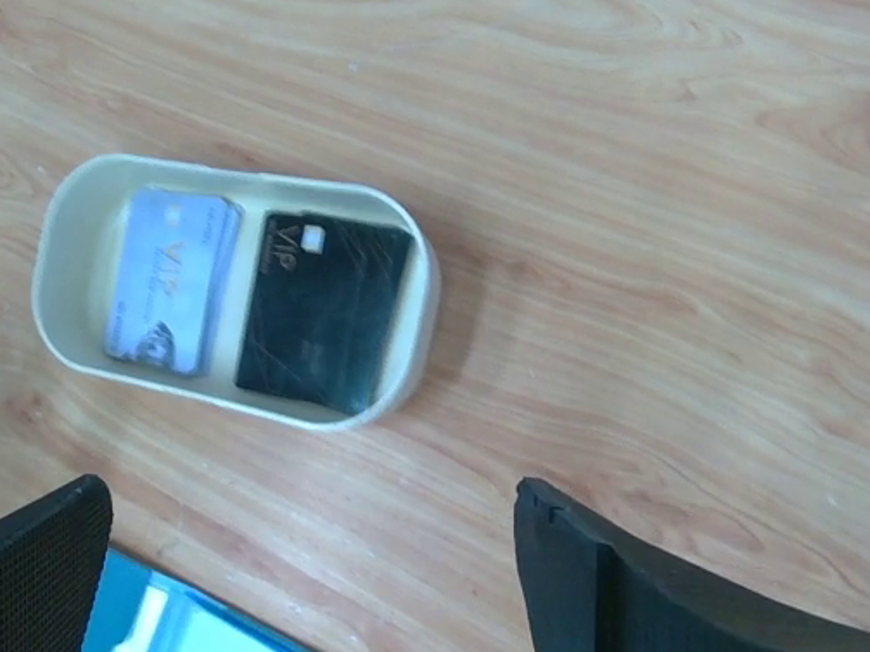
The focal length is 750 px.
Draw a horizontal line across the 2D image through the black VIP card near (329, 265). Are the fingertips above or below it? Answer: Below.
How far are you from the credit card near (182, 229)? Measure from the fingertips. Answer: 252 mm.
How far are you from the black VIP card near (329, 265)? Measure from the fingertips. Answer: 211 mm.
